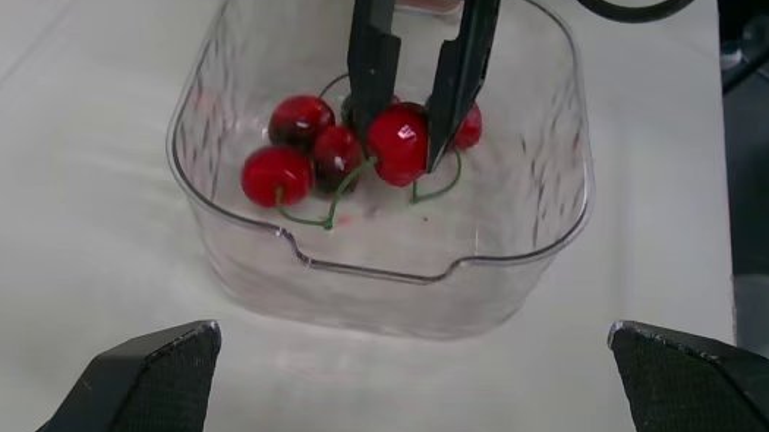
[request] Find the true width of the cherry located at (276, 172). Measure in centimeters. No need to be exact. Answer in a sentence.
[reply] The real-world width of the cherry located at (276, 172) is close to 3 centimeters.
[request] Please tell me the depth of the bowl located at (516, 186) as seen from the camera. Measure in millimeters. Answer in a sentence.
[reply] Measured from the camera, the bowl located at (516, 186) is 299 millimeters away.
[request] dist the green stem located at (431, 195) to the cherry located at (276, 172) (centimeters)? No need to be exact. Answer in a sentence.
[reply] The vector from the green stem located at (431, 195) to the cherry located at (276, 172) has a length of 8 centimeters.
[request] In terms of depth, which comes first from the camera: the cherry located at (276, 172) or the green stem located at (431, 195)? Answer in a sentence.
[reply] From the camera's viewpoint, the closer of the cherry located at (276, 172) and the green stem located at (431, 195) is the cherry.
